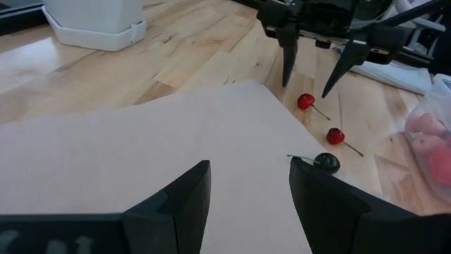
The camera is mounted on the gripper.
The fingertips would draw level with the small red cherry at (306, 99) after a forward move of 8.7 in.
Along the gripper's pointing direction, the beige cloth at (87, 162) lies ahead of the fingertips by 2.9 in.
To reach the small red cherry at (306, 99), the hand has to go right.
